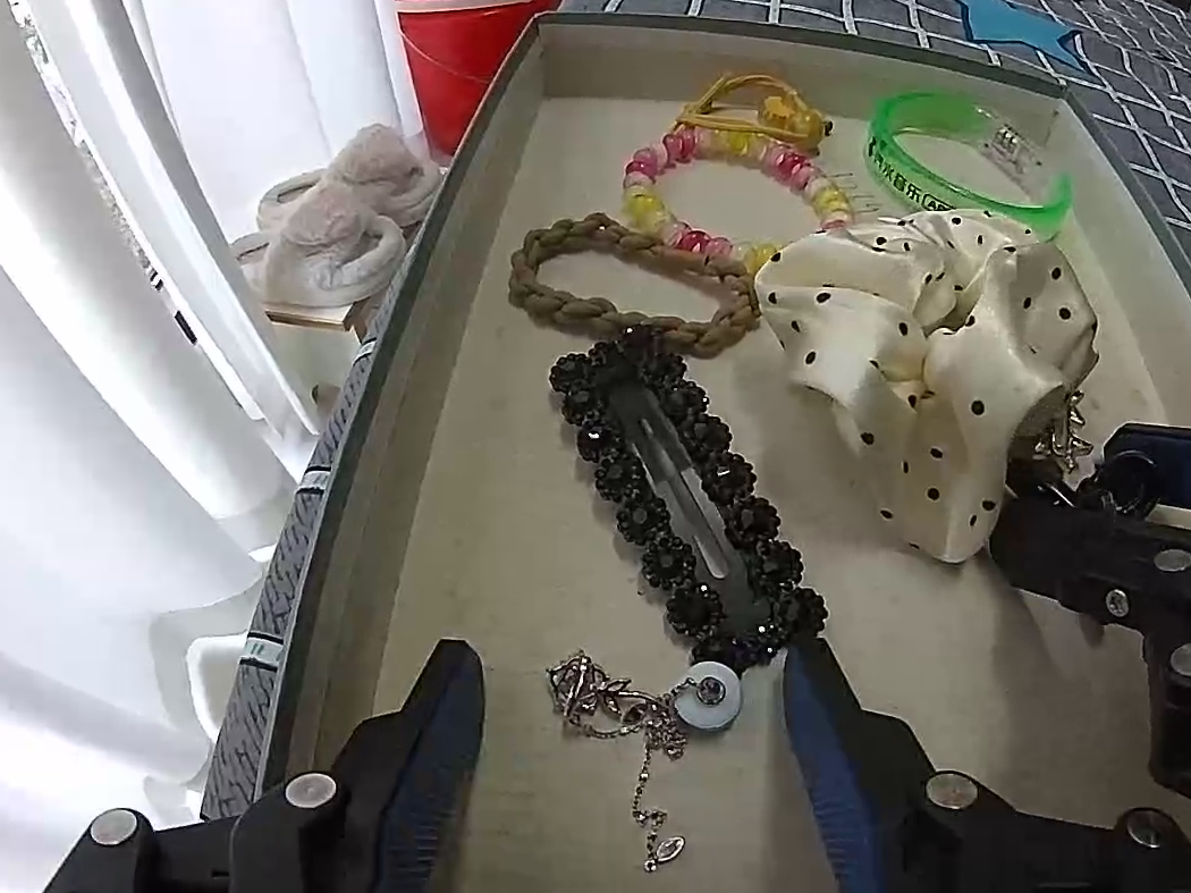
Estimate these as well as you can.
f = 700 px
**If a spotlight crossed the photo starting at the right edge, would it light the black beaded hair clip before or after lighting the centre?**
before

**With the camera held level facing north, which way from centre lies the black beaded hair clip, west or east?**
east

